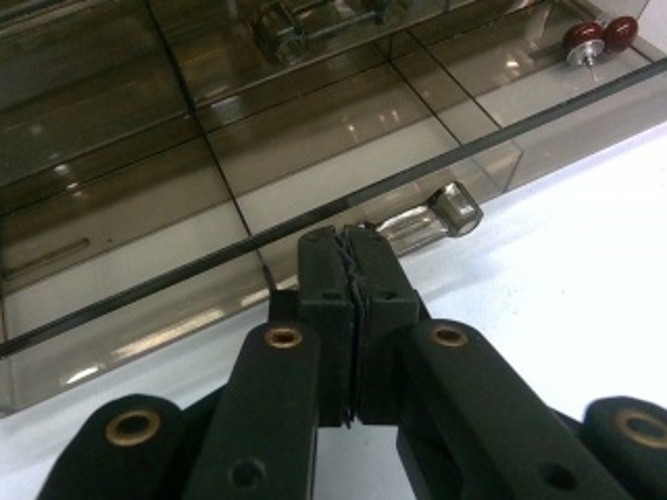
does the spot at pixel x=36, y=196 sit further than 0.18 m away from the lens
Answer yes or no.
No.
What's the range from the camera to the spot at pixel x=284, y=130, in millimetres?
152
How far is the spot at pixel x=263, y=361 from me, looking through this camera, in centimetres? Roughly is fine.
6
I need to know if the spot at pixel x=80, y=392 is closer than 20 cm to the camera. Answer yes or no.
Yes.
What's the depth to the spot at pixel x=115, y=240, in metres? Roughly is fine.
0.13
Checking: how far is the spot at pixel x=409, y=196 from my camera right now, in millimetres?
98
